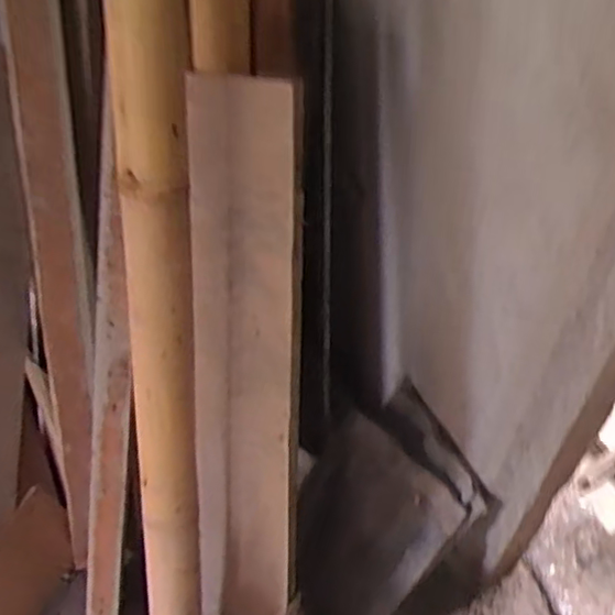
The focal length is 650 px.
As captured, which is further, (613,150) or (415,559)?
(415,559)

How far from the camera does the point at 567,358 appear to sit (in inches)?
37.03

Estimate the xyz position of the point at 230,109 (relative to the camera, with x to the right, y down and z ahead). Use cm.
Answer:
(-9.7, -25.5, 87.5)

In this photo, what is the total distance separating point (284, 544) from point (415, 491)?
0.321m

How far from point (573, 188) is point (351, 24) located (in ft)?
1.959

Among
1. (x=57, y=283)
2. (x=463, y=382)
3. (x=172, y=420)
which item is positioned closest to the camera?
(x=172, y=420)

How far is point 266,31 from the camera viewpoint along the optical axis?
110.2cm

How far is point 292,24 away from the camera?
112.4 centimetres

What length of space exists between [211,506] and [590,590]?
0.906 meters

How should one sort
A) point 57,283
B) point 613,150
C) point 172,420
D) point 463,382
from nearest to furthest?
point 613,150 → point 172,420 → point 57,283 → point 463,382

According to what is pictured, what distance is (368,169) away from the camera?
1358 millimetres

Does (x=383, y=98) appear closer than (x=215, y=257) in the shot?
No

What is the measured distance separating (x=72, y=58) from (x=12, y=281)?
459 millimetres

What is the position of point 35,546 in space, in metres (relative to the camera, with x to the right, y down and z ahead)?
(-0.523, 0.465, 1.299)

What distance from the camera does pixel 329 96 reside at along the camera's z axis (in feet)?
4.354

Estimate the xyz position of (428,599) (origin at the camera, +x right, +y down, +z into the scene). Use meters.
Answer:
(0.259, 0.623, 1.343)

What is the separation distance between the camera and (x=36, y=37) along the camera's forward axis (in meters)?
0.917

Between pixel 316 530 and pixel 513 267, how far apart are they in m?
0.786

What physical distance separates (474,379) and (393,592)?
48.0cm

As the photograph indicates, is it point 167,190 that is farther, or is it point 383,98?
point 383,98

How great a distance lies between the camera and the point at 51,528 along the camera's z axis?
1.323 metres

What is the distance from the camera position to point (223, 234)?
94.0 cm

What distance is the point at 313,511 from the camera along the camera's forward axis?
1444 mm
